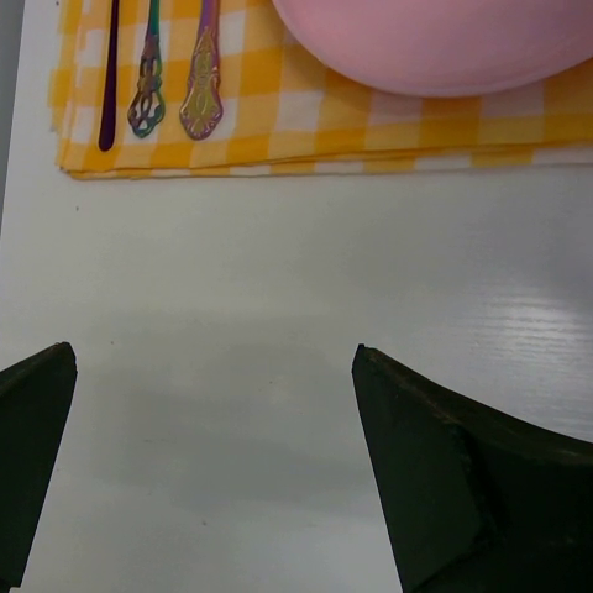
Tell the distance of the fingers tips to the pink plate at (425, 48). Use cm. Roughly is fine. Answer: About 19 centimetres.
